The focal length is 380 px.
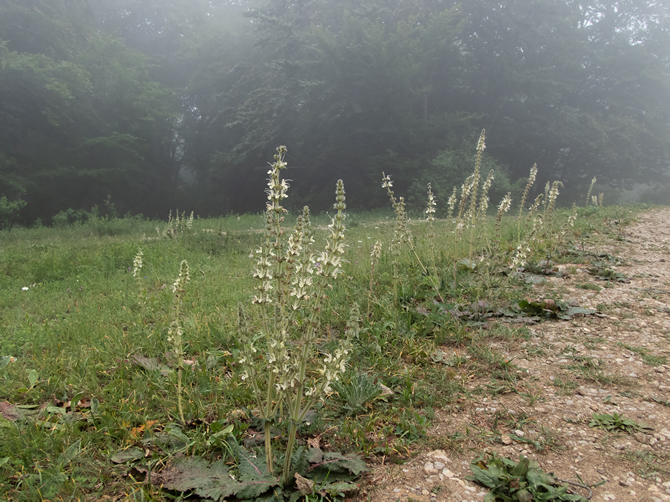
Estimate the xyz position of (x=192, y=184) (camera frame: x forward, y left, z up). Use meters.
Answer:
(27.98, 10.62, 4.95)

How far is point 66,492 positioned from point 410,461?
5.59ft

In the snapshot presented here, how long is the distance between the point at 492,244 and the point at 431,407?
13.7ft

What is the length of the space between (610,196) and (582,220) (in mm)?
24058

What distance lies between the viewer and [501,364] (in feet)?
9.05

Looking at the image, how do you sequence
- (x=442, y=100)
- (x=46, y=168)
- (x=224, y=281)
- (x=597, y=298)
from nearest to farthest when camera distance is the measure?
(x=597, y=298), (x=224, y=281), (x=46, y=168), (x=442, y=100)

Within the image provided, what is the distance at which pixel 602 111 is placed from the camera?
79.1ft

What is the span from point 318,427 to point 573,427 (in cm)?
144

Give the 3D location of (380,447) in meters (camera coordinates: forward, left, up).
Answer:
(2.05, -0.25, -1.07)

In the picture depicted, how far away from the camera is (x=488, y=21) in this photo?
23031mm

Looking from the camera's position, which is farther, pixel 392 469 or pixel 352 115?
pixel 352 115

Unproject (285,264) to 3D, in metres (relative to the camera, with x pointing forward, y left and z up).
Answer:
(1.86, 0.25, -0.07)

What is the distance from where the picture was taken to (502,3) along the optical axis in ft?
74.5

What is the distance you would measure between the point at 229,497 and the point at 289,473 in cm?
30

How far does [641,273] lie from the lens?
472cm

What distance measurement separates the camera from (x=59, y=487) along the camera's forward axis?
1.82 metres

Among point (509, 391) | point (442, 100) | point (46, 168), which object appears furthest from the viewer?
point (442, 100)

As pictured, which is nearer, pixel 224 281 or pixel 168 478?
pixel 168 478

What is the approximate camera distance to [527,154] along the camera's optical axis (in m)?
24.8

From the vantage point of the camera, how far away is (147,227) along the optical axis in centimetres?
1411

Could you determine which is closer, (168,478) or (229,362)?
(168,478)

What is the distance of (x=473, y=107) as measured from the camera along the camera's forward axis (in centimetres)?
2391

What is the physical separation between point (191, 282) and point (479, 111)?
23.8 metres
